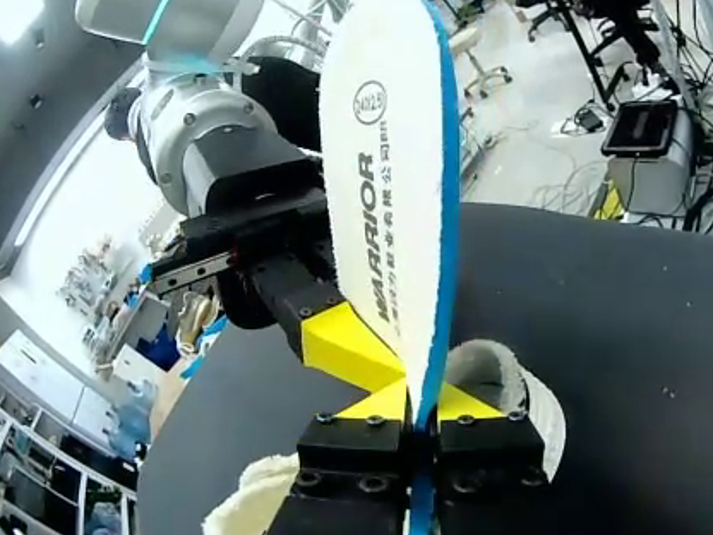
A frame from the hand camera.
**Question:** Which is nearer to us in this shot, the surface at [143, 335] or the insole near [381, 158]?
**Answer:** Of the insole near [381, 158] and the surface at [143, 335], the one nearer the lens is the insole near [381, 158].

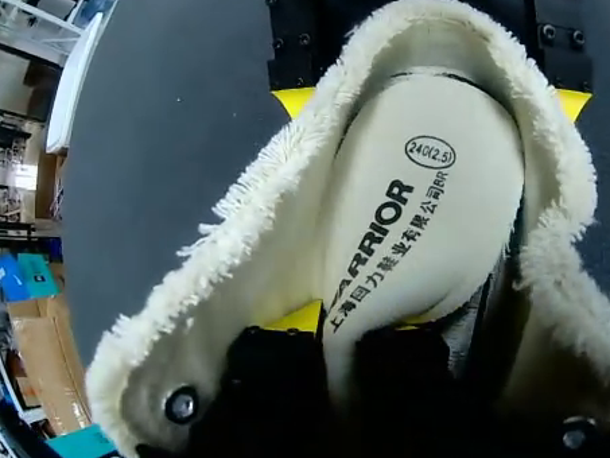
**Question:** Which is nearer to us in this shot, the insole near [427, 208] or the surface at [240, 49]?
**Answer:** Of the surface at [240, 49] and the insole near [427, 208], the one nearer the lens is the insole near [427, 208].

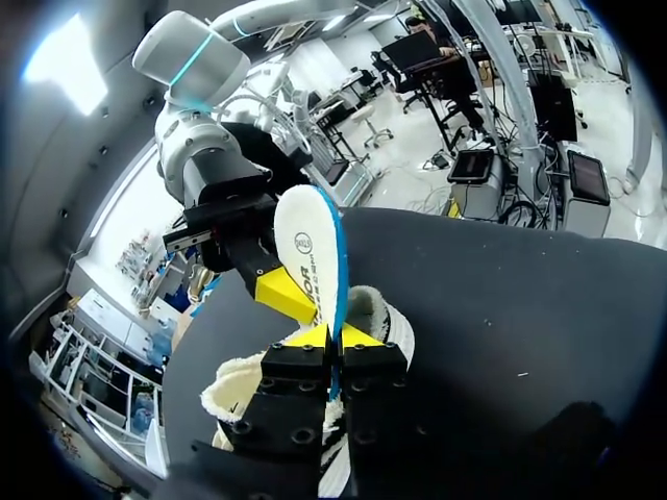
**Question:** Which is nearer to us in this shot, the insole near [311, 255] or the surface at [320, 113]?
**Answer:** Of the surface at [320, 113] and the insole near [311, 255], the one nearer the lens is the insole near [311, 255].

